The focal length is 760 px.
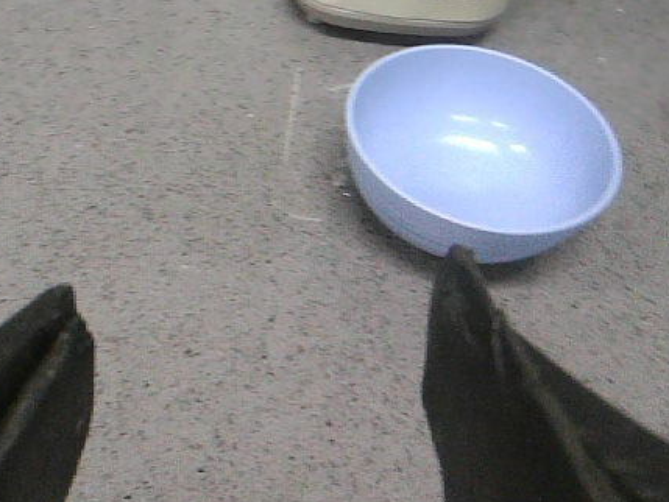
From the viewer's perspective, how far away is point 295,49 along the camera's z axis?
48.3cm

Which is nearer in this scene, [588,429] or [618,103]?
[588,429]

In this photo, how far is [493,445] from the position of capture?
98 millimetres

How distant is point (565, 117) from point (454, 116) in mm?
58

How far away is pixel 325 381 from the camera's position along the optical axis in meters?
0.339

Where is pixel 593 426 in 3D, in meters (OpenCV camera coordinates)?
(0.026, 0.018, 0.084)

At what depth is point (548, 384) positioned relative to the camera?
0.296 ft

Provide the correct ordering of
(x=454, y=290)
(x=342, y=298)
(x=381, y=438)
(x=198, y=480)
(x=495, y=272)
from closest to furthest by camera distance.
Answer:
1. (x=454, y=290)
2. (x=198, y=480)
3. (x=381, y=438)
4. (x=342, y=298)
5. (x=495, y=272)

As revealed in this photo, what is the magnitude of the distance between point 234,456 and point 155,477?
0.032m

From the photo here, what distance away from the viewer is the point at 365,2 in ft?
1.534

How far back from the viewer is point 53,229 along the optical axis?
36.3 centimetres

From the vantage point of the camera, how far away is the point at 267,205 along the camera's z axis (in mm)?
397

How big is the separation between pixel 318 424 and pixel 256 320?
0.056 meters

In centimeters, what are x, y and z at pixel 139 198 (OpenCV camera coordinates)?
(-10.0, -2.6, 38.5)

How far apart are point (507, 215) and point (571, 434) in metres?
0.335

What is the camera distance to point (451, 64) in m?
0.419

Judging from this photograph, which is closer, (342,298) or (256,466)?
(256,466)

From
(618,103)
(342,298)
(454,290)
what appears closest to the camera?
(454,290)

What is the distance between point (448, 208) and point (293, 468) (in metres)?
0.163

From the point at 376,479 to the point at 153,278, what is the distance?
0.133 m

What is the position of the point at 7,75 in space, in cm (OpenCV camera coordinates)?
(-19.0, -10.1, 42.5)

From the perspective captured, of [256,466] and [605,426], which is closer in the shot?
[605,426]

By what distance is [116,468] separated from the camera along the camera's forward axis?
0.300 meters
